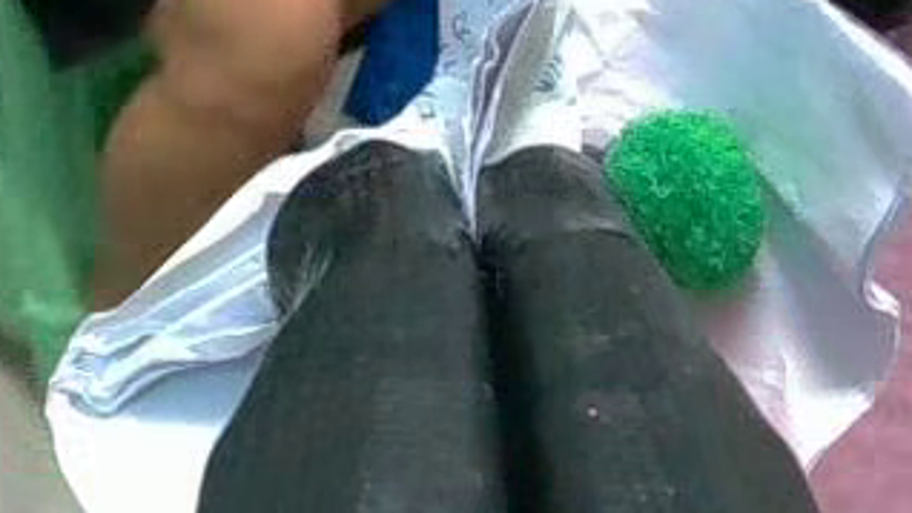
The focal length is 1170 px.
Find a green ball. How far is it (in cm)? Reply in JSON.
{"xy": [678, 167], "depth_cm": 11.3}
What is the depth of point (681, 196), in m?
0.113
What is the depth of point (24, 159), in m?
1.016
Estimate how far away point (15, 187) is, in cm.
103.7
